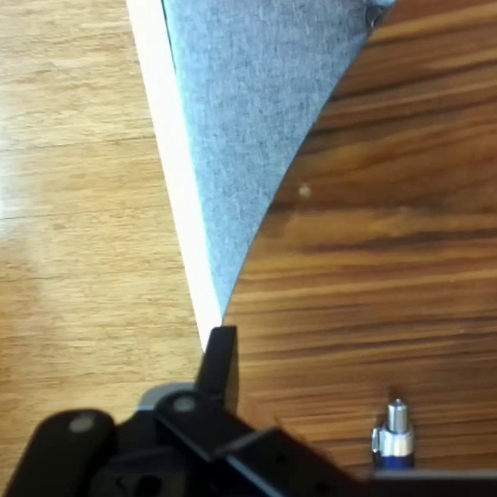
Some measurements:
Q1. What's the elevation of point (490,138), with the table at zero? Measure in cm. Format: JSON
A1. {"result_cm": 0.0}

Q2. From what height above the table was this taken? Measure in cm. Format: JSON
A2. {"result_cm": 18.4}

